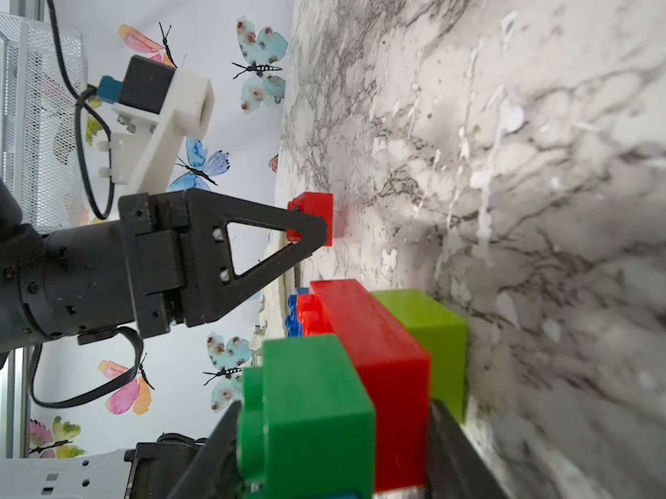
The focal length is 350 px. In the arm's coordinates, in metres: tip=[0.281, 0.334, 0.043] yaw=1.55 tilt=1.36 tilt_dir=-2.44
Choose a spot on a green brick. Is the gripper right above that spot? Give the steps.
Green brick: pixel (306, 419)
Spot straight below the gripper: (458, 419)
Error right in the picture ≈ 0.036 m, ignoring height (the point only appears left of the landing spot because of the viewpoint)
Error up in the picture ≈ 0.006 m
Picture right, in the arm's axes = (cos(yaw), sin(yaw)) = (cos(1.55), sin(1.55)) = (0.021, 1.000)
Picture up, in the arm's axes = (-sin(yaw), cos(yaw)) = (-1.000, 0.021)
Move = error right × picture right + error up × picture up = 0.036 × (0.021, 1.000) + 0.006 × (-1.000, 0.021) = (-0.005, 0.036) m
New position = tip + move = (0.281, 0.334) + (-0.005, 0.036) = (0.276, 0.370) m
Length of the move = √((-0.005)² + 0.036²) = 0.036 m
Lined up (within 0.02 m)? 0.036 ≥ 0.02, so no
